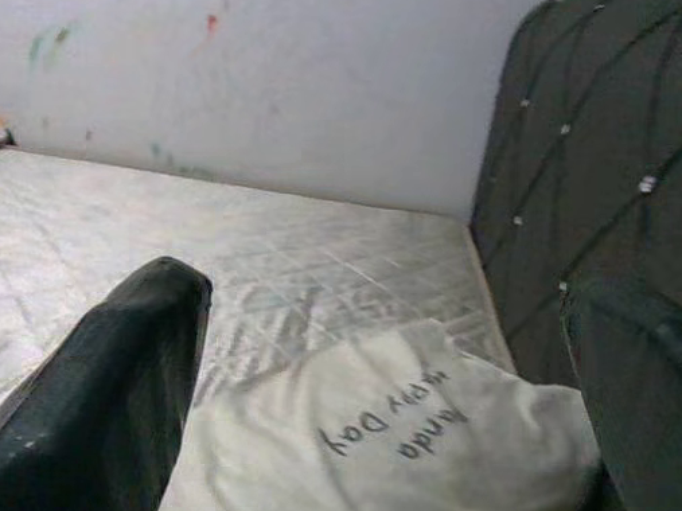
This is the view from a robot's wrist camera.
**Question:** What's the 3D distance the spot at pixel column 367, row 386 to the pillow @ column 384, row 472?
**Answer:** approx 10.2cm

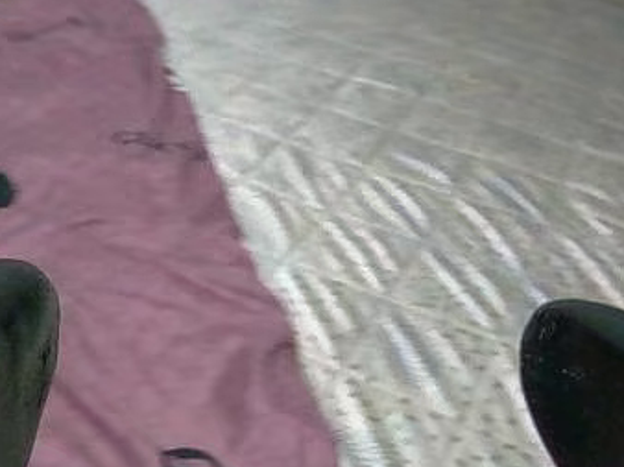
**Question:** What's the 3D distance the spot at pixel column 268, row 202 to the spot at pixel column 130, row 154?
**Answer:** approx 13.7cm

